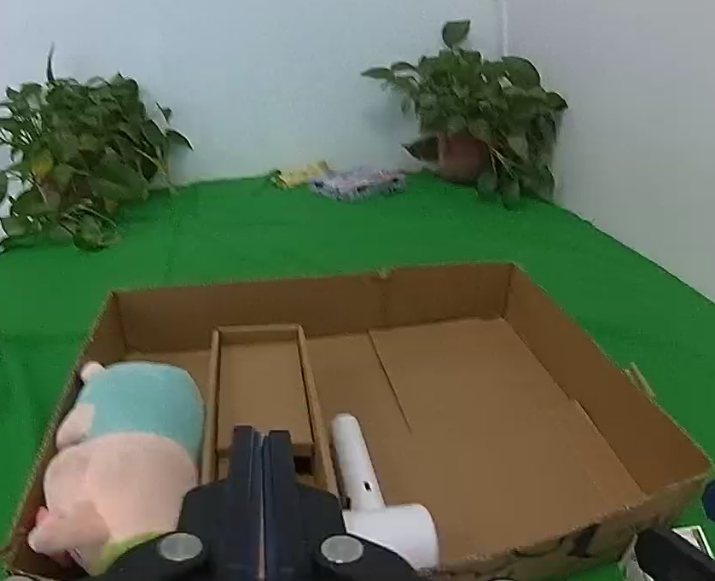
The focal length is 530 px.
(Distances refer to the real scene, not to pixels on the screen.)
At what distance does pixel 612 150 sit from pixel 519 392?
2.156 feet

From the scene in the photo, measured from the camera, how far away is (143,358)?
49.3cm

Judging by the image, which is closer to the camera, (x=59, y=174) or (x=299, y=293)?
(x=299, y=293)

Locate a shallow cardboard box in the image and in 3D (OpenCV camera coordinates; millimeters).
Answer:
(554, 311), at (197, 20, 497)

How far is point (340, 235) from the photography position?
34.07 inches

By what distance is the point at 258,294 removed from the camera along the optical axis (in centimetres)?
51.7

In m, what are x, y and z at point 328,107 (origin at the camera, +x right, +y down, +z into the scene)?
(-0.059, -0.431, 1.189)

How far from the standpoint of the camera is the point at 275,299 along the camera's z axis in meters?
0.524

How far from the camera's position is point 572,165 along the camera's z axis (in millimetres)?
1035

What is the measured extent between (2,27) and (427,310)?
1.127 metres

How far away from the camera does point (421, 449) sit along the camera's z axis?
41.0 centimetres

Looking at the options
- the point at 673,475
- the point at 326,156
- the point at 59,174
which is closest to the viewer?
the point at 673,475

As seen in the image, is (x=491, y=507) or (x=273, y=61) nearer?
(x=491, y=507)

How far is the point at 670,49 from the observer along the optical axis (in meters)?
0.699

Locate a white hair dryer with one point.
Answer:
(367,483)

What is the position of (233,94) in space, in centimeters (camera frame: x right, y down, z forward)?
(-27.2, -45.3, 112.0)

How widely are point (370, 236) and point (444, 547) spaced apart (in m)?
0.603

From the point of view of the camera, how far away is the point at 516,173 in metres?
1.042

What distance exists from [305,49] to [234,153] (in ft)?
0.987
